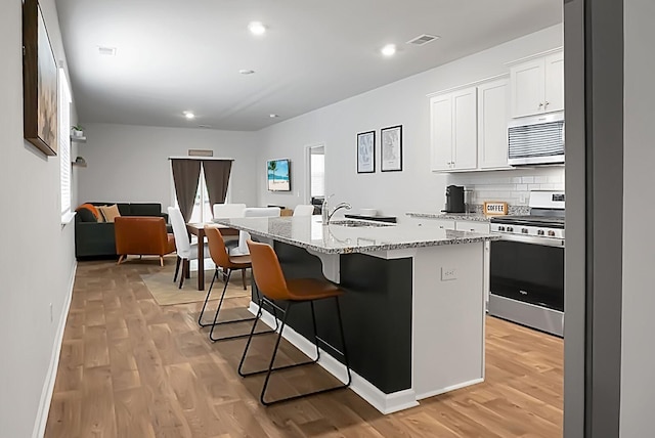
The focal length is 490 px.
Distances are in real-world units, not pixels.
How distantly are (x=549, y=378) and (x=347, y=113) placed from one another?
18.0 ft

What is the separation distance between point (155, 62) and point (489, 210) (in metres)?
4.05

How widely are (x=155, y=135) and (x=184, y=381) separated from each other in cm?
879

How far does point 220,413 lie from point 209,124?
28.5ft

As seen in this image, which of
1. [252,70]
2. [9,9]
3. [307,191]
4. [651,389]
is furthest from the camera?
[307,191]

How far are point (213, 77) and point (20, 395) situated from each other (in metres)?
5.00

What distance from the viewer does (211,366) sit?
3.29 metres

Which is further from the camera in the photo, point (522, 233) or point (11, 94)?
point (522, 233)

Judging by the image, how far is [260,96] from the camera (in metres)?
7.51

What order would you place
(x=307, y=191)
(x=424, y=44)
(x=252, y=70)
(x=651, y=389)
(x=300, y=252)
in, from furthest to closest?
(x=307, y=191) → (x=252, y=70) → (x=424, y=44) → (x=300, y=252) → (x=651, y=389)

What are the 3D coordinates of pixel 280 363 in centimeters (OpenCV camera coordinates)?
(-32, 100, 335)

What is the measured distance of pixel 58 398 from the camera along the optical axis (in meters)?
2.78

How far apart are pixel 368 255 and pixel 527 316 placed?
216cm

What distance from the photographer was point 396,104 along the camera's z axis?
6.54 metres

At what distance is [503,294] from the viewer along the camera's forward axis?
176 inches

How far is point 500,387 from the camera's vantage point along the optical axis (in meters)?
2.95

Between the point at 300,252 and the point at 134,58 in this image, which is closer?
the point at 300,252

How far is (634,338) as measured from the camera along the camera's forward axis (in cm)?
104

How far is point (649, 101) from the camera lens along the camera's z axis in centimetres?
100

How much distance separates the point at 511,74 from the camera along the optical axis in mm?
4551

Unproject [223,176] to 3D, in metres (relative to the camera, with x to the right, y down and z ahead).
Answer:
(-2.47, -1.01, 11.55)

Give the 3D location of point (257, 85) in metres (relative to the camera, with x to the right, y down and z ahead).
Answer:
(-0.97, -1.84, 6.71)

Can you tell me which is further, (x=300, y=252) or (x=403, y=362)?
(x=300, y=252)
